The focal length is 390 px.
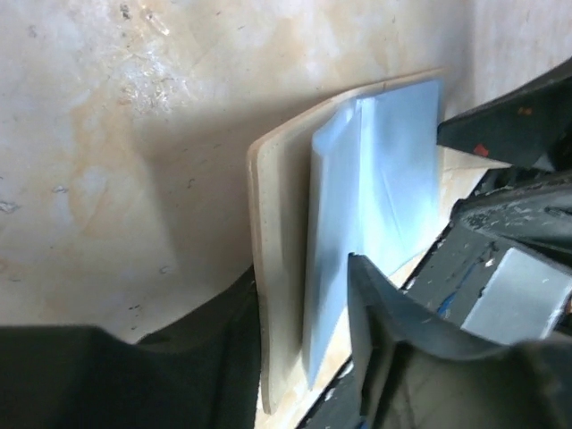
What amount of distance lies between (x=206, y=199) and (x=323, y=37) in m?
0.073

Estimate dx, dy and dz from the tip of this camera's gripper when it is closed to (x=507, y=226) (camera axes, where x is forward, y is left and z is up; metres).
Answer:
(0.009, -0.084, 0.014)

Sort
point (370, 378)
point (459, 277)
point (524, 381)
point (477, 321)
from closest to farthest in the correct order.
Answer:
point (524, 381), point (370, 378), point (459, 277), point (477, 321)

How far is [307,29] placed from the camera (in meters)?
0.134

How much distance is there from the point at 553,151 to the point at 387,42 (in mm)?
112

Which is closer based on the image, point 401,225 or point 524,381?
point 524,381

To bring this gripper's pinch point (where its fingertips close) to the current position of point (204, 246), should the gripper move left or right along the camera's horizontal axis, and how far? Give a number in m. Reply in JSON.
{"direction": "left", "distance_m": 0.038}

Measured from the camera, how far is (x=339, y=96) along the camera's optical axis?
0.502 ft

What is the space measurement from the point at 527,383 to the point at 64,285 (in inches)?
4.32

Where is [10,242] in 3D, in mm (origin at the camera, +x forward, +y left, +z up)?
(96, 65, -7)

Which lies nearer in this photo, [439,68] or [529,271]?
[439,68]

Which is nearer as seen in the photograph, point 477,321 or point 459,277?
point 459,277

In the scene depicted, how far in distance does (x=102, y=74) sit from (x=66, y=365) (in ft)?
0.276

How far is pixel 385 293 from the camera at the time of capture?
10.6cm

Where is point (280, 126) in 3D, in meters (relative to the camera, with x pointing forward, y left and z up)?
(0.130, 0.002, 0.029)

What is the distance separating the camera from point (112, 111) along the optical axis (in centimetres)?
10.2

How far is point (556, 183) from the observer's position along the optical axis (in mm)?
142

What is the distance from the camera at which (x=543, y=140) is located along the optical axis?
19.2cm

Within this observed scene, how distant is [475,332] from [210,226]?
13.09 inches

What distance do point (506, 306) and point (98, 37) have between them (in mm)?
459

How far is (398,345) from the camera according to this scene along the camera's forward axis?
0.072 metres

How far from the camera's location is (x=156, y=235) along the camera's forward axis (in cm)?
12.0

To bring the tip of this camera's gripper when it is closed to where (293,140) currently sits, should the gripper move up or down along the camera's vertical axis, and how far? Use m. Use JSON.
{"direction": "up", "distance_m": 0.043}

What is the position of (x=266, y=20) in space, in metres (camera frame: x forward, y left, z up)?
(0.123, 0.006, 0.062)

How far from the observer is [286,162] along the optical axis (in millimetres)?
123

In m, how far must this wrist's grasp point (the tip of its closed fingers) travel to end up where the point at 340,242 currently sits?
0.016

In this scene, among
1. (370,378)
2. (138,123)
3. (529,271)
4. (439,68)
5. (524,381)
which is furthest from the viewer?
(529,271)
